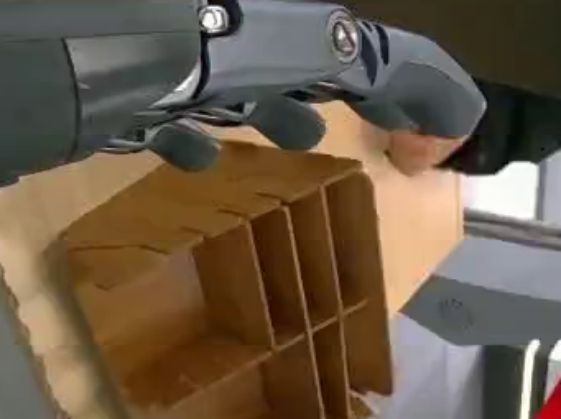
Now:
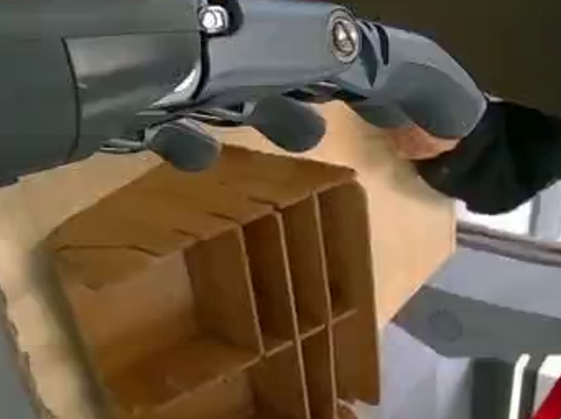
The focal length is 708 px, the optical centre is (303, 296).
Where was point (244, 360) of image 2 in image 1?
[256, 355]
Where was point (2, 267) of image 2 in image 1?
[12, 269]
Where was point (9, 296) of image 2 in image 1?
[20, 298]
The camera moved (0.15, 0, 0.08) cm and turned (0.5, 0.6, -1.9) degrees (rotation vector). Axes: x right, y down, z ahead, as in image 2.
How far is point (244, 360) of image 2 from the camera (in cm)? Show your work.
Match in image 1: (256, 355)
Lens distortion: small
Corrected for the turn = (256, 355) rotated by (-0.5, -0.6, 1.9) degrees = (246, 360)
Shift in x = 246 - 244 = 2 px, too small to triangulate
Depth by eye ≈ 44.1 cm
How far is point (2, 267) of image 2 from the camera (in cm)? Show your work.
Match in image 1: (12, 269)
Lens distortion: small
Corrected for the turn = (12, 269) rotated by (-0.5, -0.6, 1.9) degrees = (4, 265)
Shift in x = 4 - 2 = 2 px, too small to triangulate
Depth by eye ≈ 37.9 cm
